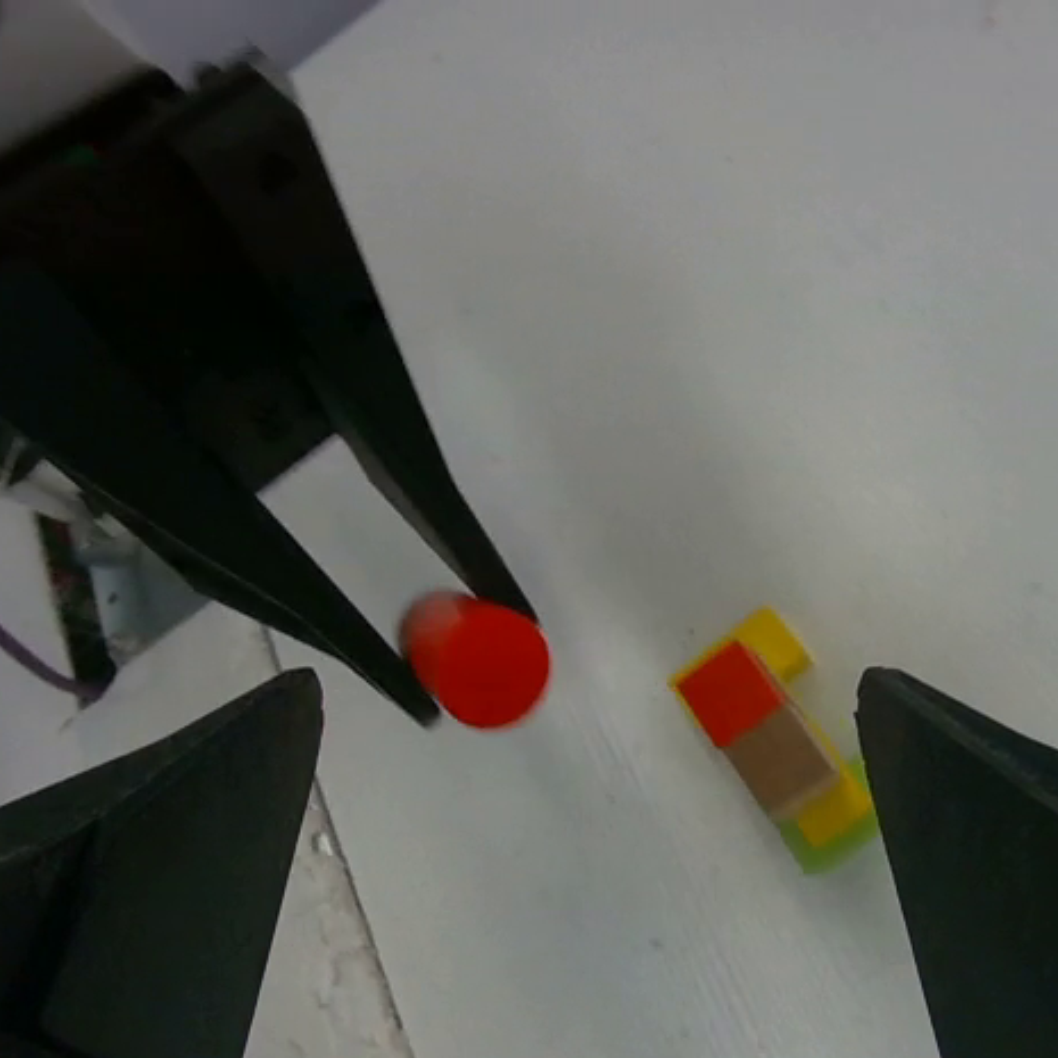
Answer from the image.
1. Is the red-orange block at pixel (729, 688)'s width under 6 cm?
yep
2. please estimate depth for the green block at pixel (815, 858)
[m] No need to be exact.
0.32 m
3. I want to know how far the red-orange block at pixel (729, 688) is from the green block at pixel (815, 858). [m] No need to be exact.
0.08 m
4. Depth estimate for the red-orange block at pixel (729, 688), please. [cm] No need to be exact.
28 cm
